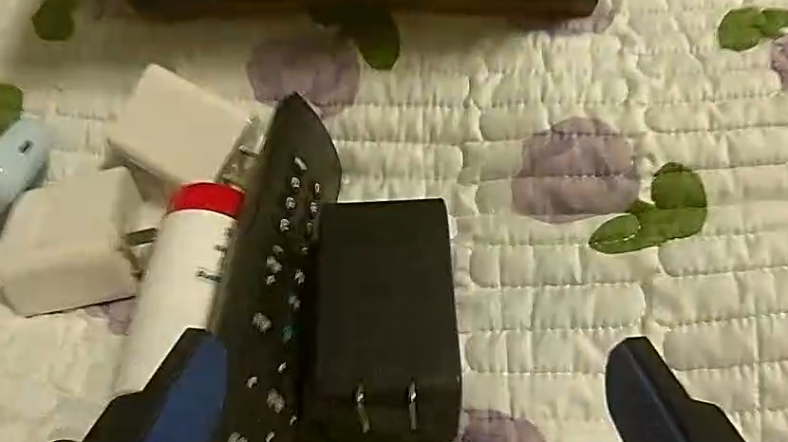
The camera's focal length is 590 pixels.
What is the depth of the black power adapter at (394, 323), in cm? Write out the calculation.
True size ≈ 3.7 cm
Edge pixels: (309, 325), (457, 322)
Size in the image = sqrt((457 - 309)^2 + (325 - 322)^2) = 148 px
Distance = focal length * true size / size in the image = 590 * 3.7 / 148 = 14.8 cm
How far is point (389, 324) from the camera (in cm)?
14.5
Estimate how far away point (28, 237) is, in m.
0.18
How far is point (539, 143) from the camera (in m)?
0.21
